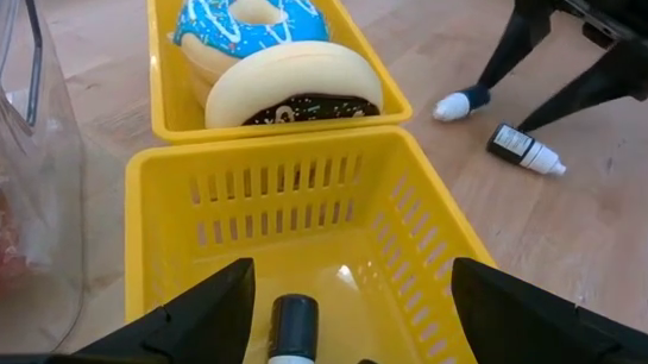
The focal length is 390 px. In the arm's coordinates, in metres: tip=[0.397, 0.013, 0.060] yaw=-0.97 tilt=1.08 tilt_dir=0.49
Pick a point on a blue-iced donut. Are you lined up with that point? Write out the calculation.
Blue-iced donut: pixel (245, 19)
Spot straight below the gripper: (320, 338)
Offset right in the image ≈ -0.047 m
Offset up in the image ≈ 0.150 m
Image right, in the arm's axes = (cos(yaw), sin(yaw)) = (cos(-0.97), sin(-0.97)) = (0.565, -0.825)
Image up, in the arm's axes = (-sin(yaw), cos(yaw)) = (0.825, 0.565)
Move = offset right × image right + offset up × image up = -0.047 × (0.565, -0.825) + 0.150 × (0.825, 0.565) = (0.097, 0.124) m
Goal = tip + move = (0.397, 0.013) + (0.097, 0.124) = (0.494, 0.137) m
Distance to move = √(0.097² + 0.124²) = 0.157 m
Lined up (within 0.02 m)? 0.157 ≥ 0.02, so no
